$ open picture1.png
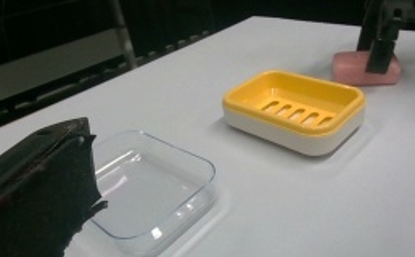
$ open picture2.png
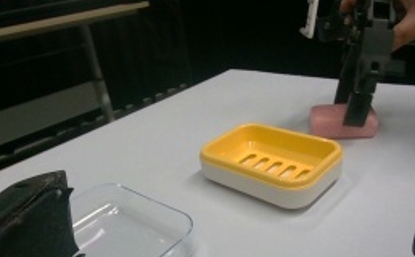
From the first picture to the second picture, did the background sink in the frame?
yes
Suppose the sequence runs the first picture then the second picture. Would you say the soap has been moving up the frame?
no
